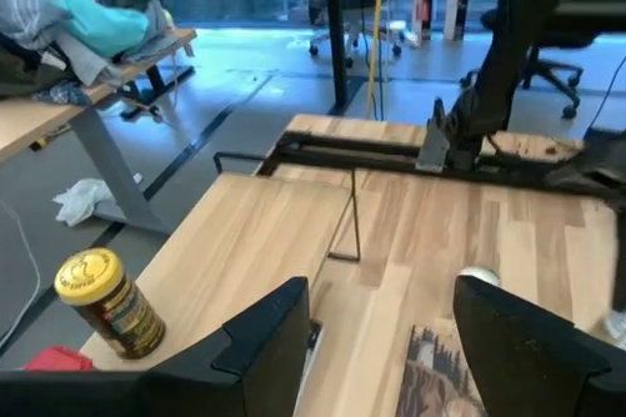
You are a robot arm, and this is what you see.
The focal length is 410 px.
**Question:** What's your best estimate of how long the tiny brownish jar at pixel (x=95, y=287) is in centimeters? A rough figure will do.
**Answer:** I make the tiny brownish jar at pixel (x=95, y=287) about 11 cm.

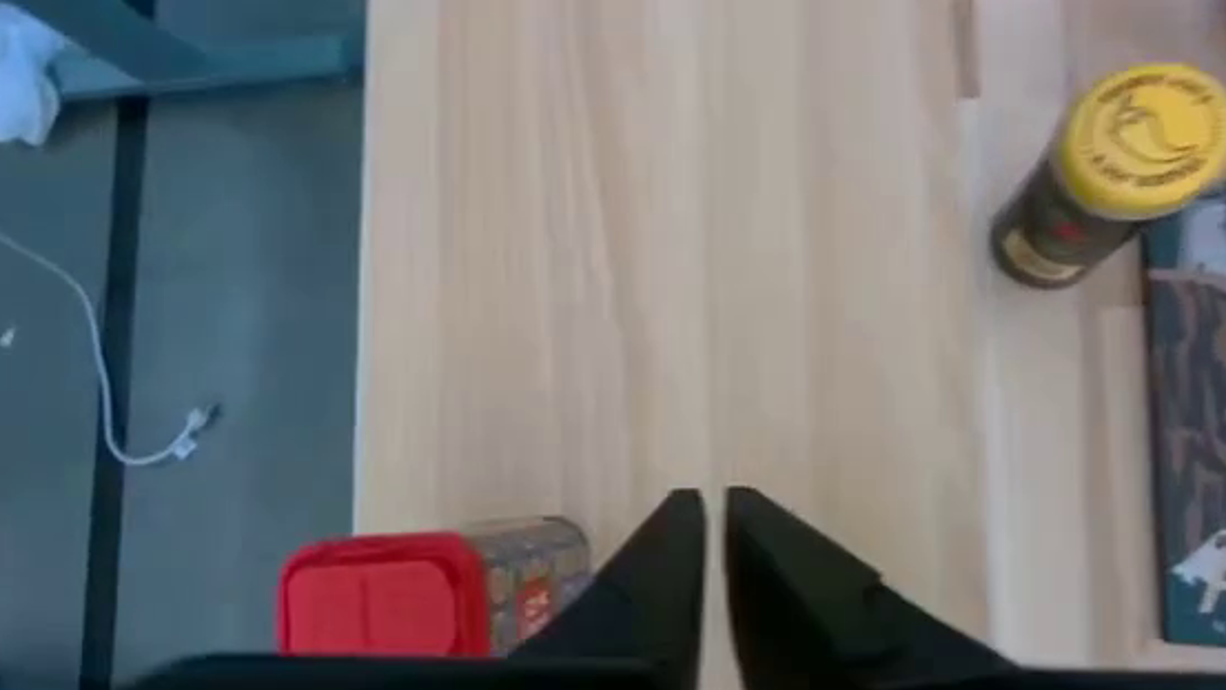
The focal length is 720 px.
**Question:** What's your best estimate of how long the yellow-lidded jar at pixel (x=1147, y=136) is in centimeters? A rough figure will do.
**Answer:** I make the yellow-lidded jar at pixel (x=1147, y=136) about 11 cm.

